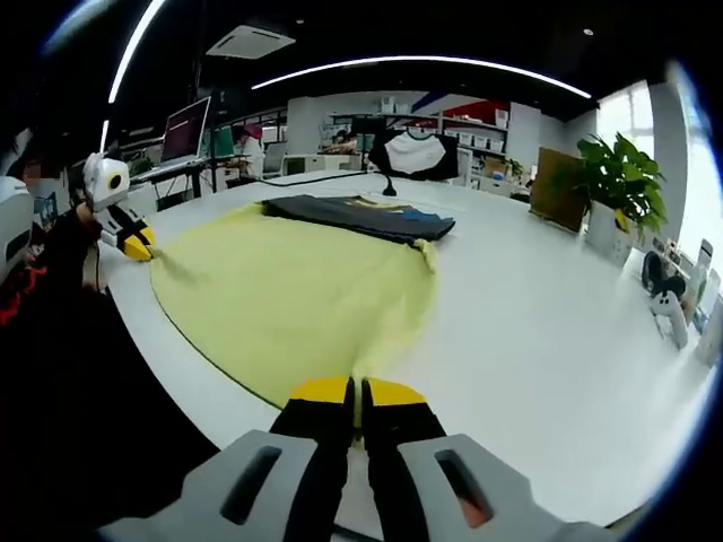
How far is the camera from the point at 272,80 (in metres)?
3.54

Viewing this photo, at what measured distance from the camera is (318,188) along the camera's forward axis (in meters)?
0.66

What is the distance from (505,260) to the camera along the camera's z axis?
283mm

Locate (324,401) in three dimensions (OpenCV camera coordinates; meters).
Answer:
(-0.013, 0.050, 0.080)

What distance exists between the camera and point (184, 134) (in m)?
0.62

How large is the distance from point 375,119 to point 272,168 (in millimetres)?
2119

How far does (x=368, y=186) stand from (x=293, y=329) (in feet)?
2.10

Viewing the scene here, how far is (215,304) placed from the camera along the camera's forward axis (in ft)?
0.57

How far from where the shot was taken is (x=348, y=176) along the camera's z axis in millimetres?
931

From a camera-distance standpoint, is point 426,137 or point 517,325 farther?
point 426,137

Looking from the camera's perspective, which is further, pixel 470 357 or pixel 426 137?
pixel 426 137

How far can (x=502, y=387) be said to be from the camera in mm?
114

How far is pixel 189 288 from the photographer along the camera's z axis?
18.7cm

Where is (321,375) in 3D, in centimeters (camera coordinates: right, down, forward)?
(-2.1, 6.0, 12.5)

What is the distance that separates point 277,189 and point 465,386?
69.3cm

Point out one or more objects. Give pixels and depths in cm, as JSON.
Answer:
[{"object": "dark template", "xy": [356, 215], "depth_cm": 37.6}, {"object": "garment", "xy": [282, 299], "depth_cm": 18.6}, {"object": "black-and-white shirt", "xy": [412, 153], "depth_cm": 109.7}]

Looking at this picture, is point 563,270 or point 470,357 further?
point 563,270

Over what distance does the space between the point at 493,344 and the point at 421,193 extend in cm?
60.5
